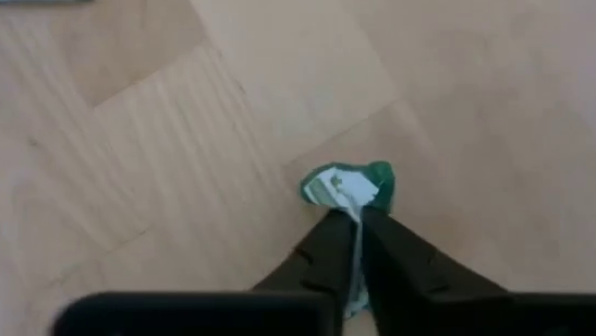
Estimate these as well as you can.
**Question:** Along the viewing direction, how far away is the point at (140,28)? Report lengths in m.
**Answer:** 0.127

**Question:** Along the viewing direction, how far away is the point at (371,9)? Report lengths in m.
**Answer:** 0.120

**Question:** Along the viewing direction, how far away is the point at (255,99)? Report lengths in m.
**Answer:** 0.121

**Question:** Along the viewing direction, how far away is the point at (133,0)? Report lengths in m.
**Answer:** 0.128

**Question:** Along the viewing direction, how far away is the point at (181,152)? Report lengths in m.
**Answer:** 0.122

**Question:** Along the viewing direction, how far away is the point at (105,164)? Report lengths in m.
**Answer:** 0.124

